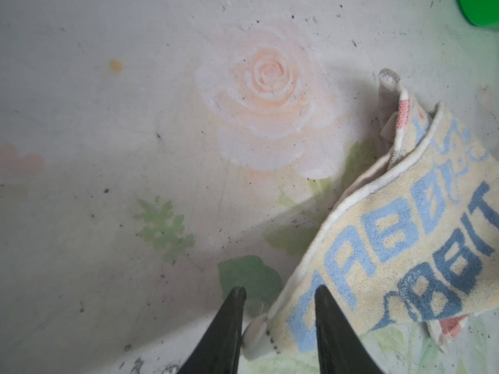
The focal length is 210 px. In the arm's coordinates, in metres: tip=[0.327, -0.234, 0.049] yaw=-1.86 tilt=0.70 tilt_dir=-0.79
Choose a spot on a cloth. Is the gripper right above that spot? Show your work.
Cloth: at (438, 240)
Going straight down, the gripper lands at: (255, 277)
Offset right in the picture ~ 0.135 m
Offset up in the picture ~ 0.016 m
Picture right, in the arm's axes = (cos(yaw), sin(yaw)) = (cos(-1.86), sin(-1.86)) = (-0.285, -0.958)
Picture up, in the arm's axes = (-sin(yaw), cos(yaw)) = (0.958, -0.285)
Move = offset right * picture right + offset up * picture up = 0.135 * (-0.285, -0.958) + 0.016 * (0.958, -0.285) = (-0.023, -0.134) m
Goal = tip + move = (0.327, -0.234) + (-0.023, -0.134) = (0.304, -0.368) m
Distance to move = sqrt((-0.023)**2 + (-0.134)**2) = 0.136 m
Lined up (within 0.02 m)? 0.136 >= 0.02, so no
